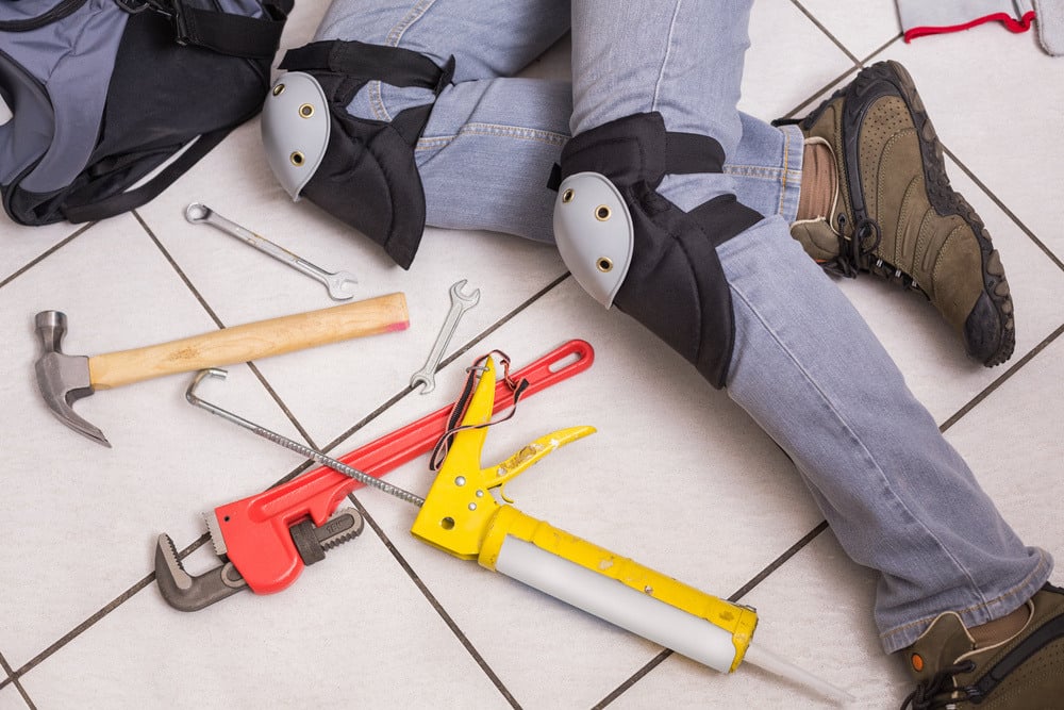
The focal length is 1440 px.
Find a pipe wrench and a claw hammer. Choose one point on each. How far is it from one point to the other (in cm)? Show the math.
Pipe wrench: pixel (314, 502), depth ≈ 123.9 cm
Claw hammer: pixel (197, 350), depth ≈ 127.3 cm
Difference in the image plane ≈ 17.0 cm
Depth difference = 127.3 - 123.9 = 3.4 cm
Total distance = √(difference in the image plane² + depth difference²) = √(17.0² + 3.4²) = 17.3 cm
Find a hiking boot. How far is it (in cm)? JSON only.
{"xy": [905, 211], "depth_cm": 125.7}
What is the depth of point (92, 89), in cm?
124.4
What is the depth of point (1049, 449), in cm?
126.8
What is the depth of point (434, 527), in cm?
121.1
